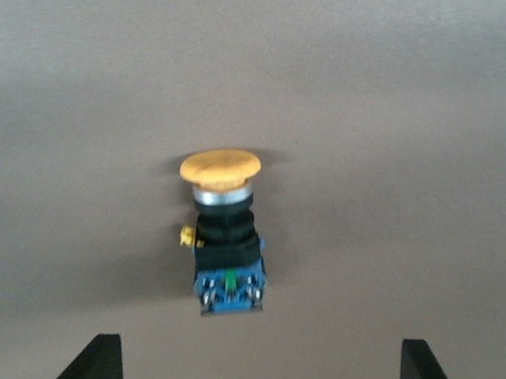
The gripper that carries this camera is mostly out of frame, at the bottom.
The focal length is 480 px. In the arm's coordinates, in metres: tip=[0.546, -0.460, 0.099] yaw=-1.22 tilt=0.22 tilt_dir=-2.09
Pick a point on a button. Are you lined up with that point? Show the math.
Button: at (223, 243)
Spot straight below the gripper: (249, 272)
Gap right in the image ≈ -0.011 m
Gap up in the image ≈ 0.016 m
Image right, in the arm's axes = (cos(yaw), sin(yaw)) = (cos(-1.22), sin(-1.22)) = (0.344, -0.939)
Image up, in the arm's axes = (-sin(yaw), cos(yaw)) = (0.939, 0.344)
Move = gap right × image right + gap up × image up = -0.011 × (0.344, -0.939) + 0.016 × (0.939, 0.344) = (0.011, 0.016) m
Goal = tip + move = (0.546, -0.460) + (0.011, 0.016) = (0.557, -0.444) m
Distance to move = √(0.011² + 0.016²) = 0.019 m
Lined up (within 0.02 m)? 0.019 < 0.02, so yes
